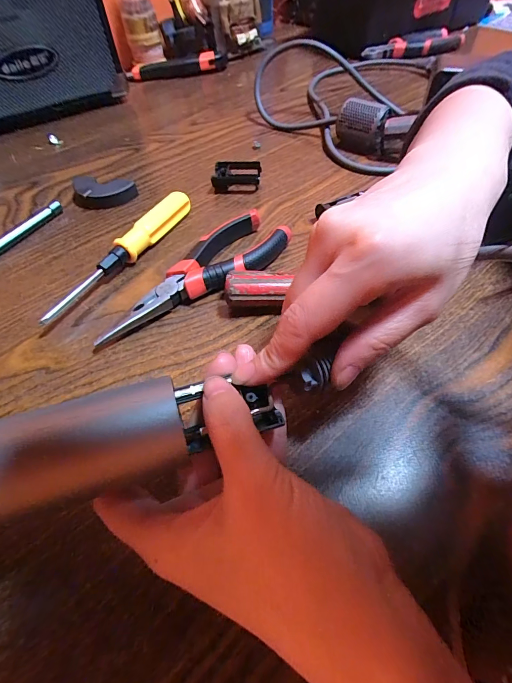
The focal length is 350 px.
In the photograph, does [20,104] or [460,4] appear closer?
[20,104]

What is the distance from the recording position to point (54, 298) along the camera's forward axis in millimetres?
260

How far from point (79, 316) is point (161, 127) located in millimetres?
294

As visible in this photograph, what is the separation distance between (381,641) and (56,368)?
8.41 inches

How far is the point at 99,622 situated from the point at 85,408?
91 millimetres

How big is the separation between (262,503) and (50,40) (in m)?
0.515

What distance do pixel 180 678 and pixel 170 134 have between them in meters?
0.464

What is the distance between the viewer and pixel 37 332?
24.1cm

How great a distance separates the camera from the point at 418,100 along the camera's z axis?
0.424 metres

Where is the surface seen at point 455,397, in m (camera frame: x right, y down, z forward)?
(0.112, 0.031, 0.198)

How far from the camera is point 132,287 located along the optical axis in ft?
0.864

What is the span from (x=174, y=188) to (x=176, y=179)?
0.035 feet

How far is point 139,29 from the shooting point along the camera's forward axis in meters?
0.491

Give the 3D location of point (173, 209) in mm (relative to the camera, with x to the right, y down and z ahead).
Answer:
(-69, -110, 295)

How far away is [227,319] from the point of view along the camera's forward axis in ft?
0.790

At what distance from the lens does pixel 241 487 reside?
0.394 feet

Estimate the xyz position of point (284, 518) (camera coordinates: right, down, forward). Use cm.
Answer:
(0.9, 5.7, 11.4)

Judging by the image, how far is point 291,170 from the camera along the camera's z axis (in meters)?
0.351

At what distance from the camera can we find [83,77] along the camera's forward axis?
418 mm

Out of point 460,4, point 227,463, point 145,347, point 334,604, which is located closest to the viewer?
point 334,604

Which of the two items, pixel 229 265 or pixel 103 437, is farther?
pixel 229 265

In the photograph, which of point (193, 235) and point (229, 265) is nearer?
point (229, 265)

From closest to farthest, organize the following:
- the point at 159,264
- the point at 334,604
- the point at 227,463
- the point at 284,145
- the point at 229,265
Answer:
the point at 334,604 → the point at 227,463 → the point at 229,265 → the point at 159,264 → the point at 284,145
